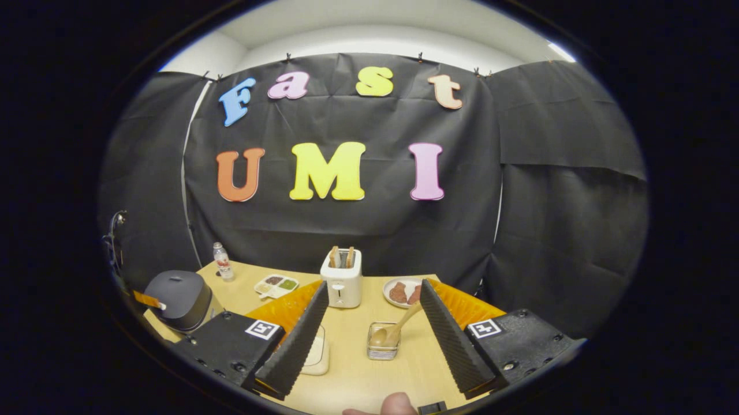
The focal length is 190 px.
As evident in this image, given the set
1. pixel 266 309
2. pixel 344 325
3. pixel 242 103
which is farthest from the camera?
pixel 242 103

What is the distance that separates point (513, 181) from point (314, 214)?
1.055 metres

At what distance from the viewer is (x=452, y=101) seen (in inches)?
32.33

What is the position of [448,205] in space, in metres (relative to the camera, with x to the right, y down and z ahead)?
(0.376, -0.032, 0.860)

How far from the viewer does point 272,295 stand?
547 mm

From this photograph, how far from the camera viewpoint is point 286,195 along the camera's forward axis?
82.8cm

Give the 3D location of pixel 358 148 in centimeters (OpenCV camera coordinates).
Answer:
(-6.5, -34.0, 83.8)

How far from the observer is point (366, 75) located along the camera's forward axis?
0.788 m

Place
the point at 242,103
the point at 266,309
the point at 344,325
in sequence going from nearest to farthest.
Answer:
the point at 266,309 → the point at 344,325 → the point at 242,103

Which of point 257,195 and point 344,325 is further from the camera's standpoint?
point 257,195

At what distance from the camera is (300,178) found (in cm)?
82.9

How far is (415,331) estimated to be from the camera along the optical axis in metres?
0.420

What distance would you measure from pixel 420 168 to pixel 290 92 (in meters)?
0.858

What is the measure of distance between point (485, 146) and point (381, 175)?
633 millimetres

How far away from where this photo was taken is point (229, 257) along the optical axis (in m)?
0.813

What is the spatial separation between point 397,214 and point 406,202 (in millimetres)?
77

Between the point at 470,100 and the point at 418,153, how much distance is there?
56.8cm

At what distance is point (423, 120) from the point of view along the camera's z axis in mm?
830

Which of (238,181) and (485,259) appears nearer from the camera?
(238,181)

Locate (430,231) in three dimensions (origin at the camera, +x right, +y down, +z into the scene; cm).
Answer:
(28.9, 11.6, 87.1)

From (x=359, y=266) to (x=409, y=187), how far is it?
480 millimetres

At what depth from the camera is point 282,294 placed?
568 millimetres

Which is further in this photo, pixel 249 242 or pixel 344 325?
pixel 249 242
